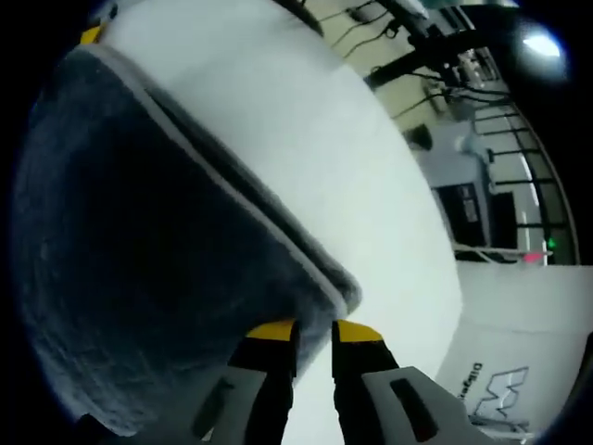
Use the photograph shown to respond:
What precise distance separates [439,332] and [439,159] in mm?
1738

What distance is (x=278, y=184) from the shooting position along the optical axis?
13.7 cm

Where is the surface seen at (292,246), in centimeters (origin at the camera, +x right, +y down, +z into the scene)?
(-1.0, 0.9, 12.0)

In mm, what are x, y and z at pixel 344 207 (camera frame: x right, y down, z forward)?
(32, -22, 172)

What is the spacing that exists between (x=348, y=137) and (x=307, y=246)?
0.123 meters

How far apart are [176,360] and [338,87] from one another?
27.8 cm

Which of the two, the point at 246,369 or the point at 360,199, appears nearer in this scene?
the point at 246,369

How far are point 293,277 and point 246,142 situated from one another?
0.317ft

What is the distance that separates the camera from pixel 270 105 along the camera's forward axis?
0.131 metres

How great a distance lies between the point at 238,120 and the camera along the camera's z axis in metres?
0.118

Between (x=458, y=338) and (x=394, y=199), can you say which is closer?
(x=394, y=199)

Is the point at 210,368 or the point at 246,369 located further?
the point at 210,368

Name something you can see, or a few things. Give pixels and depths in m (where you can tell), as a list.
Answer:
- white table (307, 139): 0.151 m
- towel (121, 242)

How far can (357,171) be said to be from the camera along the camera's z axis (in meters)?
0.183

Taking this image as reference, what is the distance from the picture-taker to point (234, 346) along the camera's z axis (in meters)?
0.097

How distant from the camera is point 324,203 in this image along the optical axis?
160mm

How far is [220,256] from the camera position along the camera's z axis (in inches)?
3.90

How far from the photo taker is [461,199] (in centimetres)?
141.3
